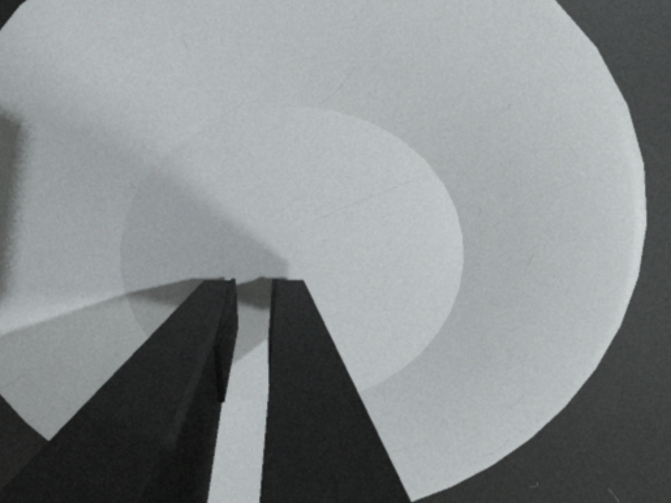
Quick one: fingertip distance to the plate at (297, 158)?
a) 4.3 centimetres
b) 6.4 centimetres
a) 4.3 centimetres

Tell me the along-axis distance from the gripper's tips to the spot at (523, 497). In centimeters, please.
1.3 centimetres

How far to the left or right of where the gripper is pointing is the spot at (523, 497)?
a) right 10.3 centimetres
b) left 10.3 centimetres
a) right 10.3 centimetres

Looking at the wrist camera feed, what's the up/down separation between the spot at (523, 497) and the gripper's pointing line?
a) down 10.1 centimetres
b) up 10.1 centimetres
a) down 10.1 centimetres

